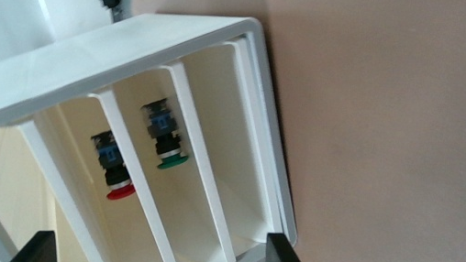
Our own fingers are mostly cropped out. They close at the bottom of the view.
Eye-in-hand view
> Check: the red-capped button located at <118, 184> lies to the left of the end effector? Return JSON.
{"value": true}
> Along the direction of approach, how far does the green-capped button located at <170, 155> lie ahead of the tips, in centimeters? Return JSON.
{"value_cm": 25.3}
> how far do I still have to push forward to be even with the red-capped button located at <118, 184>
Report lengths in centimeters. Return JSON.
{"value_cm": 23.6}
